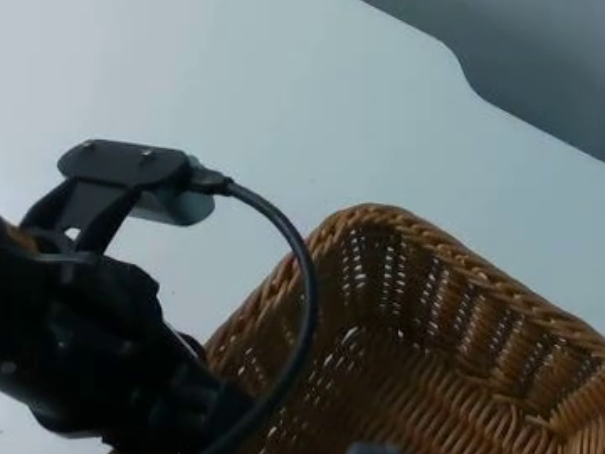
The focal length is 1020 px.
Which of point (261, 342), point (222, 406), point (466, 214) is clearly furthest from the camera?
point (466, 214)

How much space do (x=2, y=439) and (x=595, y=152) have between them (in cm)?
45.2

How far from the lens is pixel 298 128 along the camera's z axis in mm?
674

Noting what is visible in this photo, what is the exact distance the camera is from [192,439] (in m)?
0.429

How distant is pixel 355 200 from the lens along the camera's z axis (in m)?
0.638

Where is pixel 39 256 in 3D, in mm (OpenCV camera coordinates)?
(-94, 11, 376)

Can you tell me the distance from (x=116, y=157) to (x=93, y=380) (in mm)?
96

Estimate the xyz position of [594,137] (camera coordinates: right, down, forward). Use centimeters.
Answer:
(21.1, -6.5, 73.2)

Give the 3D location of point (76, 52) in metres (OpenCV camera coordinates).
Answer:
(-0.154, -0.119, 0.716)

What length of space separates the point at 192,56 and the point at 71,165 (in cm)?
28.3

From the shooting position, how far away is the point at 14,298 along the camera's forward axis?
0.369 metres

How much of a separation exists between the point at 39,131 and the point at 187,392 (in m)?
0.304

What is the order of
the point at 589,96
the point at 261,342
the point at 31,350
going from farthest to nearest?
the point at 589,96 → the point at 261,342 → the point at 31,350

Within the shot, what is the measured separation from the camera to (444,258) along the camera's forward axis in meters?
0.531

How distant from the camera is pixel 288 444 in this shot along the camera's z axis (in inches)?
20.89

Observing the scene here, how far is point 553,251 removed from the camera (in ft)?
2.010

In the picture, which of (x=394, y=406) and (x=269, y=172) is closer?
(x=394, y=406)

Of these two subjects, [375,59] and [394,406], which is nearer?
[394,406]

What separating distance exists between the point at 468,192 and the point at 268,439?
0.210 m

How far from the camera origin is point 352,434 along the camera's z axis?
0.534 metres

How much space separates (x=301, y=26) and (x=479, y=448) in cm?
34.0

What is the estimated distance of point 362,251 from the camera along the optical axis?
550 millimetres

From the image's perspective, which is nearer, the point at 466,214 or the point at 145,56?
the point at 466,214
